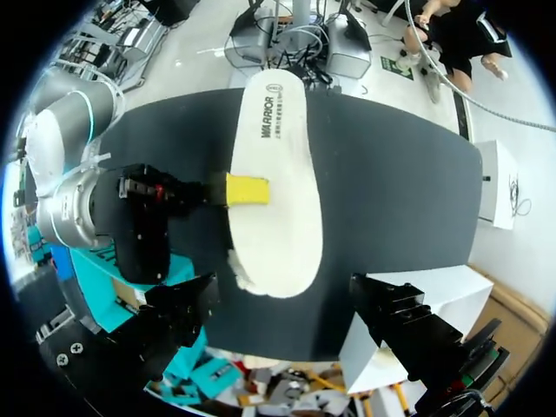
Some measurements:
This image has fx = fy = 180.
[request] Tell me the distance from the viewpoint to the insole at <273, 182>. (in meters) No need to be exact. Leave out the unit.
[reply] 0.16
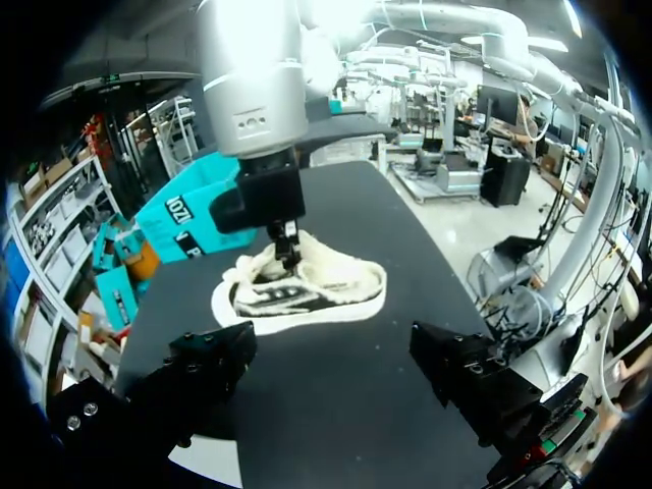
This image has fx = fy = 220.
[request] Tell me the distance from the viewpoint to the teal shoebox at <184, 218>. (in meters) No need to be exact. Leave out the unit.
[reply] 0.37
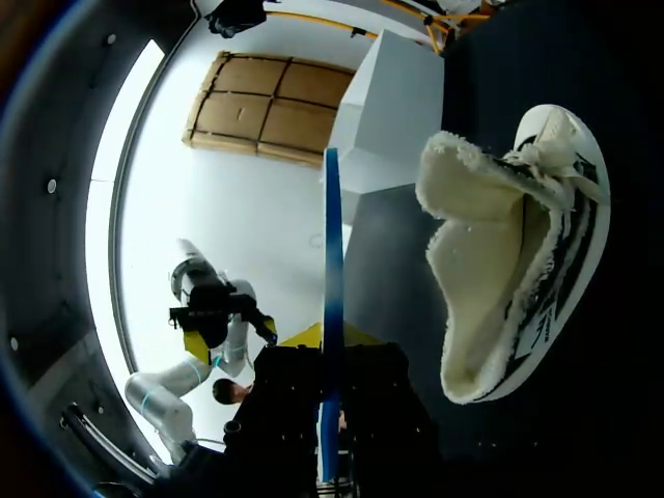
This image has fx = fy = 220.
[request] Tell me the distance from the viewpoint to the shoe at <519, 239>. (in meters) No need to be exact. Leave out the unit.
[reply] 0.12
